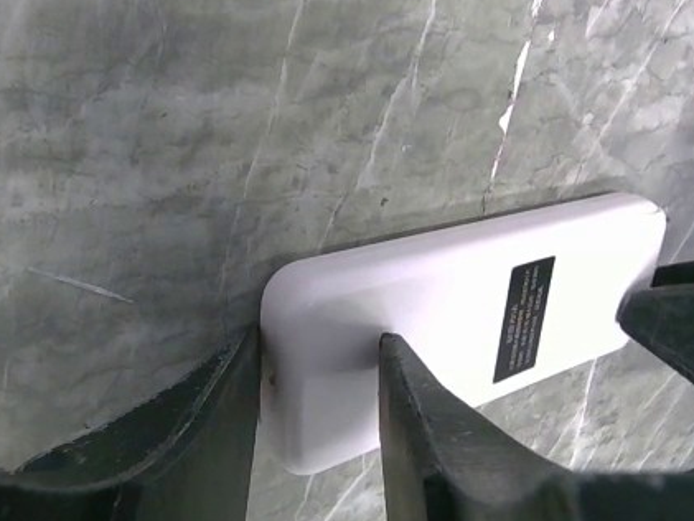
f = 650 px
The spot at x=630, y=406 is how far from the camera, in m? 0.276 m
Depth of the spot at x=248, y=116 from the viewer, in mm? 132 mm
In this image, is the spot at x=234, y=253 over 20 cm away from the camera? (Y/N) N
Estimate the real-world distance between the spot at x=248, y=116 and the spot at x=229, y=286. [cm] 3.8 cm
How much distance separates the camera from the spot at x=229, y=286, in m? 0.145 m
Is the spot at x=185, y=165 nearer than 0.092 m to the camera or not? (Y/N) N
